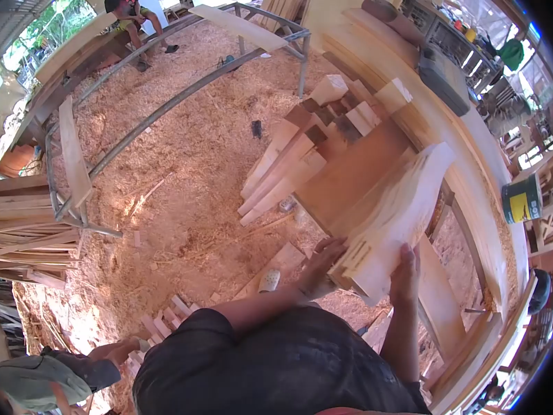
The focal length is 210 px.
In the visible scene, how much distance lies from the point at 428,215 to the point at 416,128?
36.5 centimetres

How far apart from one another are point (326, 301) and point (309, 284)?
109.5cm

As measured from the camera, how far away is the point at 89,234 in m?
1.334

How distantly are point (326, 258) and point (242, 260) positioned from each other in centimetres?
107.1

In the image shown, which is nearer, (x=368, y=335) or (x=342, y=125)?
(x=342, y=125)

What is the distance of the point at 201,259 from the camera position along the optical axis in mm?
1405

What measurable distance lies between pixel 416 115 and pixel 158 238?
168.5 centimetres

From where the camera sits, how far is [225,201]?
1.535m

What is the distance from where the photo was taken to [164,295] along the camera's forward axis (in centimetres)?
129.3

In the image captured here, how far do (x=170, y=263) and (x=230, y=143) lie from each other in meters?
1.031

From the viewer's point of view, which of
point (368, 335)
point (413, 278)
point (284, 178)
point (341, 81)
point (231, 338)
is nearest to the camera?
point (231, 338)

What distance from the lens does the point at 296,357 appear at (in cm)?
21.2

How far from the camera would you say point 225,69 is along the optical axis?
3.133 ft

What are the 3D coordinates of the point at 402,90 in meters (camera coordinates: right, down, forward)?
(0.363, -0.322, 0.454)

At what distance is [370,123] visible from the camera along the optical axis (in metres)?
0.518

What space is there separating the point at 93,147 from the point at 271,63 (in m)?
2.079

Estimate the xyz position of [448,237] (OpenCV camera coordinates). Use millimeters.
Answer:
(1731, 313, 1595)

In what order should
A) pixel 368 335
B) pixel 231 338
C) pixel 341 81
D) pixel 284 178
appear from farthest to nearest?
1. pixel 368 335
2. pixel 284 178
3. pixel 341 81
4. pixel 231 338

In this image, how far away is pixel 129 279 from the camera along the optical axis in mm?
1303

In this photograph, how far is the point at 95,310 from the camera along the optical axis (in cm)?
117.3

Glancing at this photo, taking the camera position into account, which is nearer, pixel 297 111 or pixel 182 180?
pixel 297 111

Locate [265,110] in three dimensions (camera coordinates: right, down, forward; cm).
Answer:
(-8.8, -83.7, 170.1)

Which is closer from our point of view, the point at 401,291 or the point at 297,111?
the point at 401,291
